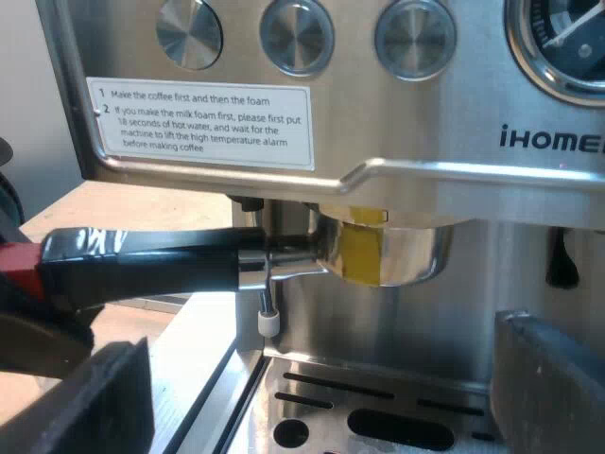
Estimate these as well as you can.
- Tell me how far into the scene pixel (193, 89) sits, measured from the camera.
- around 0.166 metres
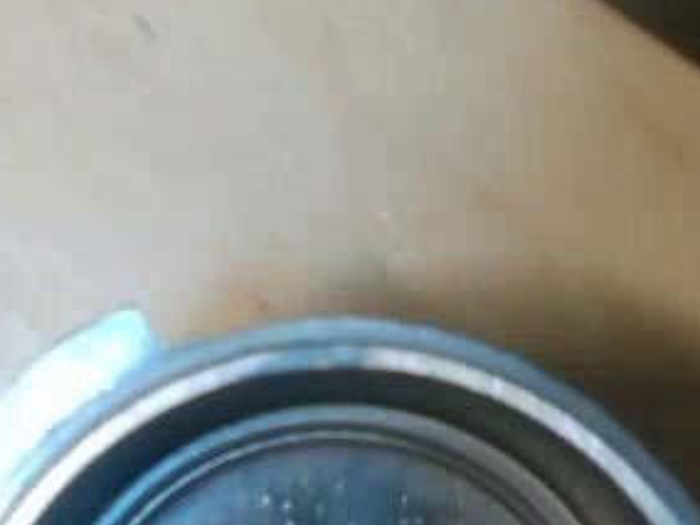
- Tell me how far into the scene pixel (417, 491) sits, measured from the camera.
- around 0.119 metres
